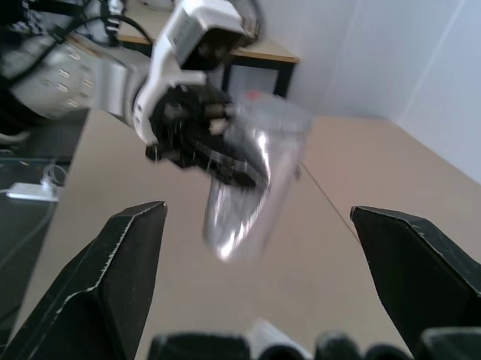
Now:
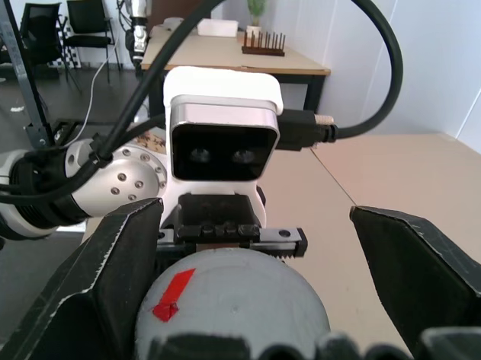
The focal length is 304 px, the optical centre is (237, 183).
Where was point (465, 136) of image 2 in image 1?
[406, 124]
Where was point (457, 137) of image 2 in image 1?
[399, 124]
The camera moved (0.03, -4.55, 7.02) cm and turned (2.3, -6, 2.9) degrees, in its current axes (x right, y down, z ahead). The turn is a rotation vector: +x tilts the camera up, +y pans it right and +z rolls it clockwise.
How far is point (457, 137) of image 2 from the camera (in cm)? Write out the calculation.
Same point in image 1: (399, 124)
Lens distortion: small
Without the rotation = (399, 124) rotated by (-2.3, 6, -2.9) degrees = (438, 124)
Shift in x = 438 − 457 = -19 px
Pixels from centre = 438 − 237 = 201 px
Depth = (focal length × move right − pixels from centre × move ahead) ÷ shift = (304 × 0.03 − 201 × 7.02) ÷ (-19) = (9.12 − 1411.02) ÷ (-19) = -1401.9 ÷ (-19) = 73.8 cm
